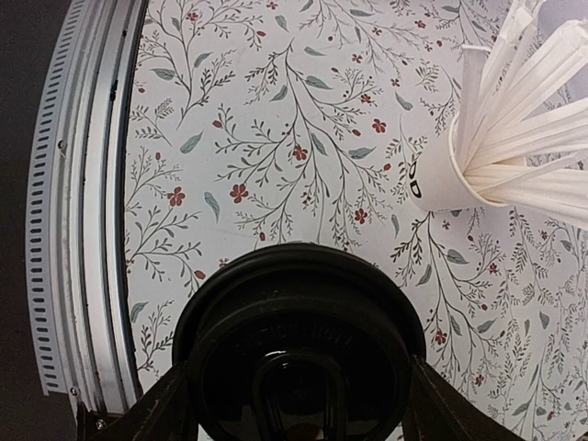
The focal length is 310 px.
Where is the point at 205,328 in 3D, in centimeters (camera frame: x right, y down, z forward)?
(-2.6, 3.2, 8.5)

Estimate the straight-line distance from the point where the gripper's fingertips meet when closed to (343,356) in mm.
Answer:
22

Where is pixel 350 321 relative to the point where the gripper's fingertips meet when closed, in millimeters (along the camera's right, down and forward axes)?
(13, -25, -15)

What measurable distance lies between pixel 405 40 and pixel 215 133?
0.910ft

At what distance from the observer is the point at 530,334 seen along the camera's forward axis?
31.5 centimetres

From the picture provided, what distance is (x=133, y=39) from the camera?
1.029 ft

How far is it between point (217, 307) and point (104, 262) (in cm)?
25.4

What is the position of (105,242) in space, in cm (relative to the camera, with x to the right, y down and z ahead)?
(-19.4, 2.4, 27.8)

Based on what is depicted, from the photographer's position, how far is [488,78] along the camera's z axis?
0.524 ft

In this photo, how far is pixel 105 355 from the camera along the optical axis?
0.260 metres

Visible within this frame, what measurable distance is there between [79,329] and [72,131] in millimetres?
220

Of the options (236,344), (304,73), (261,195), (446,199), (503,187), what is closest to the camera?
(236,344)

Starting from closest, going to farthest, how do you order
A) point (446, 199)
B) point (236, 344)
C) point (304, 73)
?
point (236, 344)
point (446, 199)
point (304, 73)

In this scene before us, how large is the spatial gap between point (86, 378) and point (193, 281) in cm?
17.0

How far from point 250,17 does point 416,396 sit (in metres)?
0.408

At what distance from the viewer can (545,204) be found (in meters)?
0.158

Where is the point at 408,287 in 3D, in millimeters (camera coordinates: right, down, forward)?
(117, 71, 306)

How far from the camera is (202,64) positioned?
317 mm

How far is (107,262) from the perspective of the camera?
0.276 m

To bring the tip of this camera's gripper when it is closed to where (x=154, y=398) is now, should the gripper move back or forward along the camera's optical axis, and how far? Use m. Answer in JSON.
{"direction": "back", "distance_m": 0.027}

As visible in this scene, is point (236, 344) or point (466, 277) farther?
point (466, 277)

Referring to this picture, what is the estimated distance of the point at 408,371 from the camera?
8.0cm

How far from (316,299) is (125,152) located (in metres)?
0.298

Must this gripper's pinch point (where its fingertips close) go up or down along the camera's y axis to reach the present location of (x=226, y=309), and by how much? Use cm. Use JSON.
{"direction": "up", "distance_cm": 2.7}

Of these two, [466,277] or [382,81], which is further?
[382,81]

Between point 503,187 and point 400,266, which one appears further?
point 400,266

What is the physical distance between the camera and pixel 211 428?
0.264 feet
